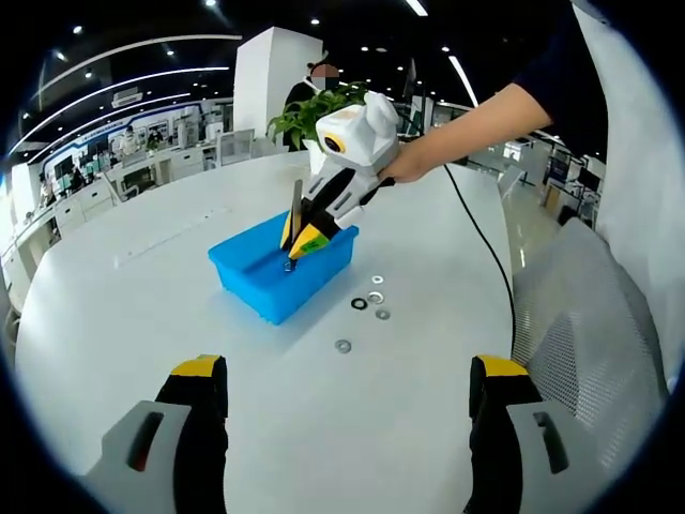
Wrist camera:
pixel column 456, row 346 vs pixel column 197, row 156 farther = pixel column 197, row 156
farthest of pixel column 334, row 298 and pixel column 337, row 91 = pixel column 337, row 91
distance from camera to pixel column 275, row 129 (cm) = 59.5
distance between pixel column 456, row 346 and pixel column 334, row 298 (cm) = 15.1
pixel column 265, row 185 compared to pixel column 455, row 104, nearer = pixel column 265, row 185
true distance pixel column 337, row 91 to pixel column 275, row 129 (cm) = 24.4
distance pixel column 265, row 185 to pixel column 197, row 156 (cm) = 214.4
